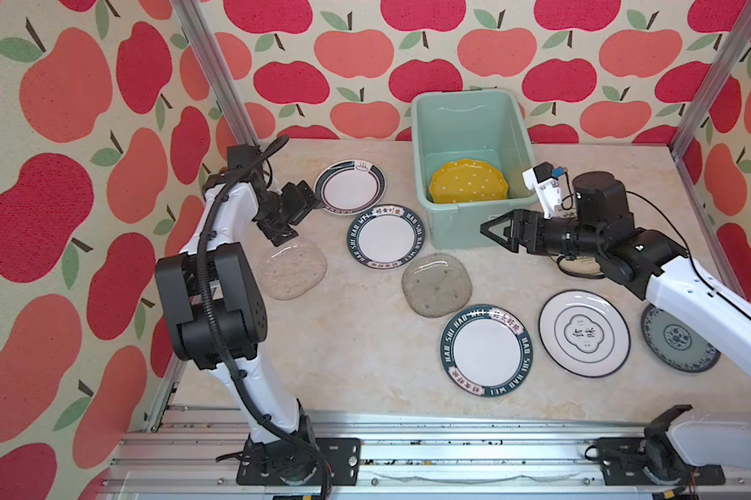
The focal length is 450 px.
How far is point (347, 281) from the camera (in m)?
0.977
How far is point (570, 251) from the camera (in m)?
0.660
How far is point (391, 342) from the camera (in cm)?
89.4
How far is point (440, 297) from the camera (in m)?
0.952
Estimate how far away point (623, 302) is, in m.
0.941
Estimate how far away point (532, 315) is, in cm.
92.4
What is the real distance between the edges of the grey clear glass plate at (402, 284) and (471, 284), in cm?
14.9
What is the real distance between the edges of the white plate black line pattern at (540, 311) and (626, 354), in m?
0.178
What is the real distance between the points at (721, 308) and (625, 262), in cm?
11.3
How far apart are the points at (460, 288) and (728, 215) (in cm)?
66.2
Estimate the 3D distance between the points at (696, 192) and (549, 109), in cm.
45.1
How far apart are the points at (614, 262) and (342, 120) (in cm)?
84.5
